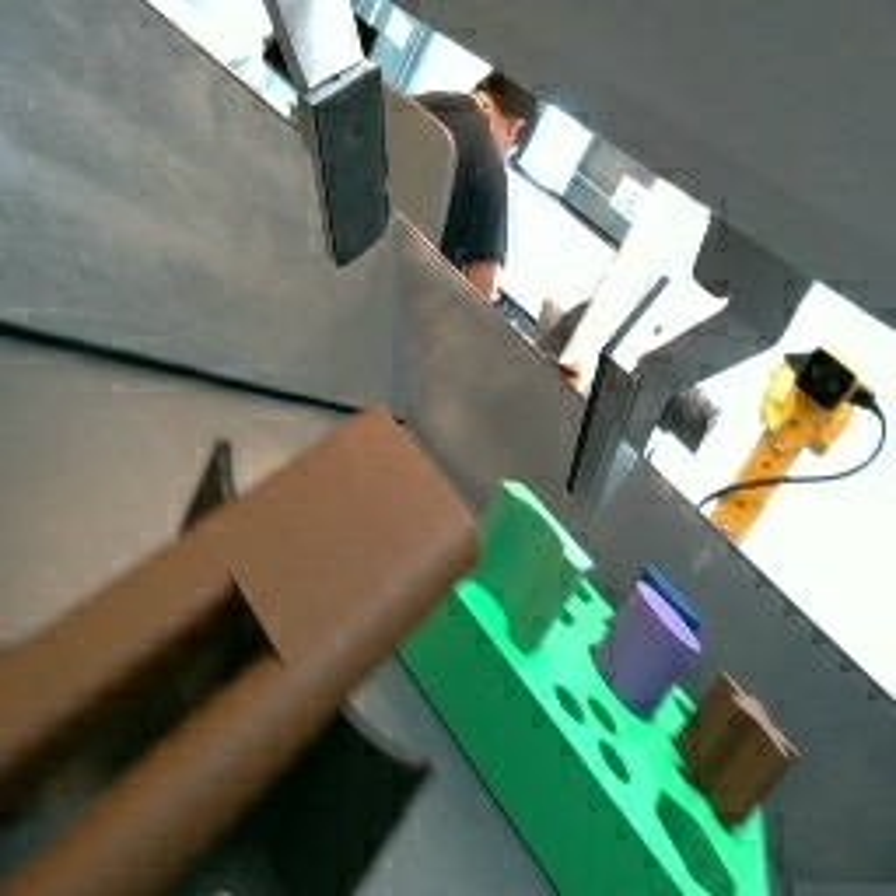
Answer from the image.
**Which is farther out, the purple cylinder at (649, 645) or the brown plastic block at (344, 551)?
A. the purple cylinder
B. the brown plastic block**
A

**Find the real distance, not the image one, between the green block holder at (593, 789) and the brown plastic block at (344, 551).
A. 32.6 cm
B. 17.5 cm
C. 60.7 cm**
B

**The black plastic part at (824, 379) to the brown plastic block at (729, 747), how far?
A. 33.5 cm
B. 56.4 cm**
A

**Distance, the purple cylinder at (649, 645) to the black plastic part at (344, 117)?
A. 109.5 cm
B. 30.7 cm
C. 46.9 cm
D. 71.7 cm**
B

